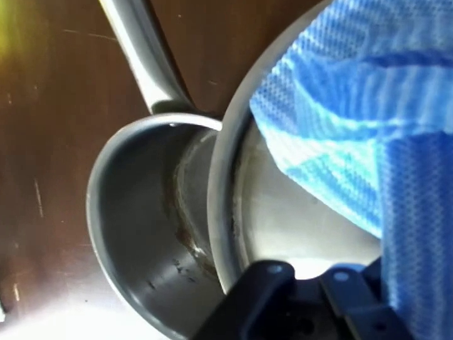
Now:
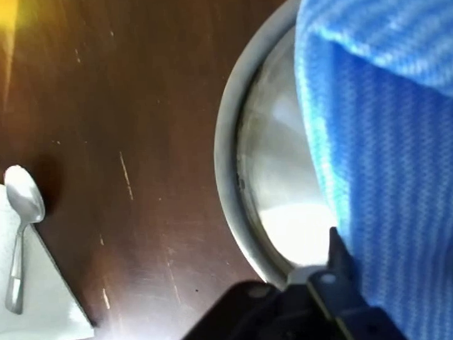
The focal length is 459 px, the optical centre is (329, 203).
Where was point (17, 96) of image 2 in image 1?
out of view
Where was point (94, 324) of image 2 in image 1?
[6, 311]
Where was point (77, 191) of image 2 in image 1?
[1, 201]
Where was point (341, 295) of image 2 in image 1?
on the gripper
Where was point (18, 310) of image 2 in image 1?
out of view
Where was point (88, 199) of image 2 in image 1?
[8, 209]
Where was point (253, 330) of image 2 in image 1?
on the gripper
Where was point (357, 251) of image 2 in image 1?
moved
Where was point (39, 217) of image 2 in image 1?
out of view
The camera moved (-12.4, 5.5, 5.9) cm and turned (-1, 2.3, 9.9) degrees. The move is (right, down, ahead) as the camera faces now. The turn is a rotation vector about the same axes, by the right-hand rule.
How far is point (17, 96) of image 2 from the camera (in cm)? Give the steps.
Same point in image 1: out of view, so can't triangulate
Estimated depth ≈ 33.7 cm
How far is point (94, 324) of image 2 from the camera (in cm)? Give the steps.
Same point in image 1: (6, 311)
Lens distortion: small
Without the rotation = (6, 311) rotated by (1, -2.3, -9.9) degrees = (3, 362)
Disparity in x = 3 − 94 = -91 px
Pixels from centre = 3 − 329 = -326 px
Depth = (focal length × move right − pixels from centre × move ahead) ÷ disparity = (459 × (-12.4) − (-326) × 5.9) ÷ (-91) = (-5691.6 − (-1923.4)) ÷ (-91) = -3768.2 ÷ (-91) = 41.4 cm
